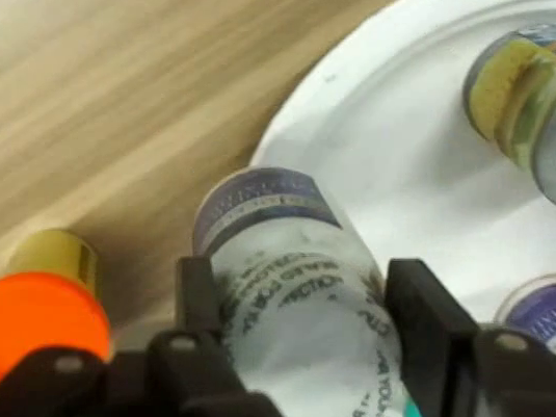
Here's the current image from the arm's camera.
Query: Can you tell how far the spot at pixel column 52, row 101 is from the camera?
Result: 27.6 cm
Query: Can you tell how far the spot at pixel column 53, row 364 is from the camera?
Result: 11.3 cm
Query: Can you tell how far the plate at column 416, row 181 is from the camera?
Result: 30.5 cm
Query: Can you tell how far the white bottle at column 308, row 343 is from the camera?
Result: 16.0 cm
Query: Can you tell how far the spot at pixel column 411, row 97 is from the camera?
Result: 28.9 cm
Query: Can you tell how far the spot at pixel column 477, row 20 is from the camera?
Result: 26.9 cm
